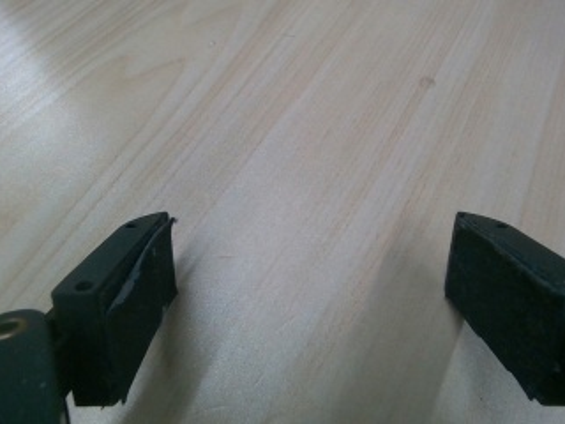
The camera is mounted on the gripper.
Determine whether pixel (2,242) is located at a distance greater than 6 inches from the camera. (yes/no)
no

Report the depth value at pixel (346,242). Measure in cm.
11.4 centimetres

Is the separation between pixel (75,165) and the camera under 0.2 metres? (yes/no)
yes

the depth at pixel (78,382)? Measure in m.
0.062 metres

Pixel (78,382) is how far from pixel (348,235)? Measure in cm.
7.8 centimetres

